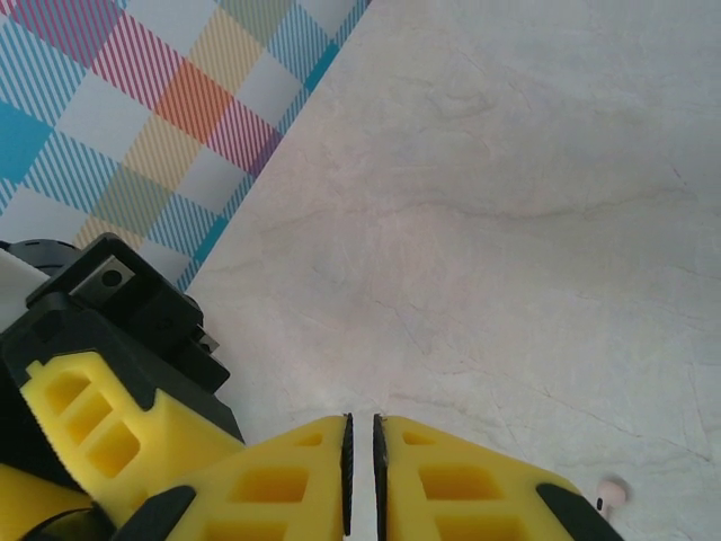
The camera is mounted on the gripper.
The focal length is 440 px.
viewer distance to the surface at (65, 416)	10 cm
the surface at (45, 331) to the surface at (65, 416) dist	3 cm
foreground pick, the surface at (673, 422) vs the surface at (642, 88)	the surface at (673, 422)
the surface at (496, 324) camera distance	38 cm
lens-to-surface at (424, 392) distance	40 cm
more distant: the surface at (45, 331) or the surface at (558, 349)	the surface at (558, 349)
